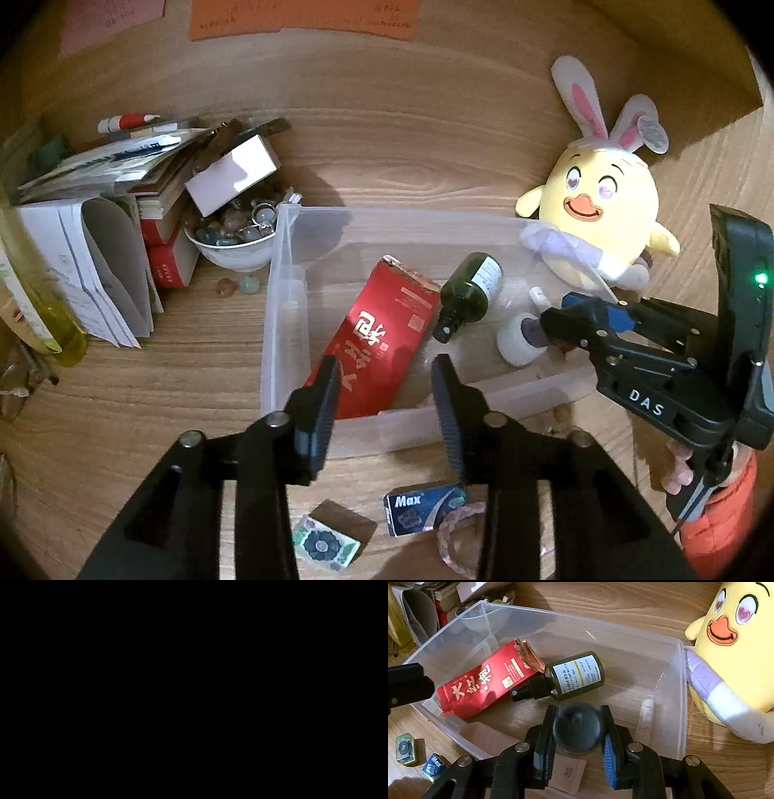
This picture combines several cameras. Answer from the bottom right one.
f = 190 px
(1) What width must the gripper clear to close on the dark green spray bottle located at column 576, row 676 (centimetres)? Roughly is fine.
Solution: 4
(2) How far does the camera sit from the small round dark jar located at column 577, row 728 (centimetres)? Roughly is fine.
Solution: 9
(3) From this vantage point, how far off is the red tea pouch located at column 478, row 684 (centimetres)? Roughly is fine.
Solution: 20
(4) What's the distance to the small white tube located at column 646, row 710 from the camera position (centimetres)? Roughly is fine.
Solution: 18
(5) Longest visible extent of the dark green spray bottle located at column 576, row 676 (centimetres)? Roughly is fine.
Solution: 10
